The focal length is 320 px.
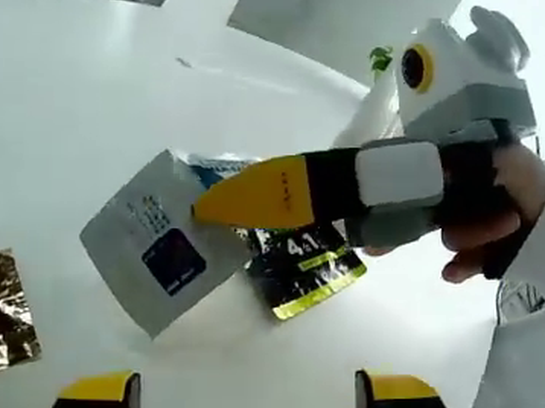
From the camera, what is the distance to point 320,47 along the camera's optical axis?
9.234 feet

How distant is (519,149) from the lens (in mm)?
119

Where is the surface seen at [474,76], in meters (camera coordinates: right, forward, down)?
(0.094, 0.119, -0.060)

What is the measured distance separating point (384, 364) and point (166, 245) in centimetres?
17.3

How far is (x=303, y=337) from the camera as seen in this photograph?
185mm

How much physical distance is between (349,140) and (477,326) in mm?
279

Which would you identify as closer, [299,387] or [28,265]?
[28,265]

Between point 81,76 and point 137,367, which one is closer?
point 137,367

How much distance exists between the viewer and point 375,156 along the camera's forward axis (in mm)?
110

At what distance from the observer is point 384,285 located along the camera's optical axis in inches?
10.76

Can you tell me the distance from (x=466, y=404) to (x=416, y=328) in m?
0.092

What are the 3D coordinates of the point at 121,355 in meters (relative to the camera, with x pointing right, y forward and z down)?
(-0.068, 0.122, 0.068)

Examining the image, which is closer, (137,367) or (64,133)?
(137,367)

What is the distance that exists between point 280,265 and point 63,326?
0.144m

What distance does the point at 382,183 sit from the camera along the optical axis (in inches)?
4.31

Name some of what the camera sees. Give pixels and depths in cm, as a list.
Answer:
- silver sachet [152, 265]: 12.4 cm

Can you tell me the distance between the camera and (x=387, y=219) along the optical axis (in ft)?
0.387

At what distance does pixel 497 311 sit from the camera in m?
0.384
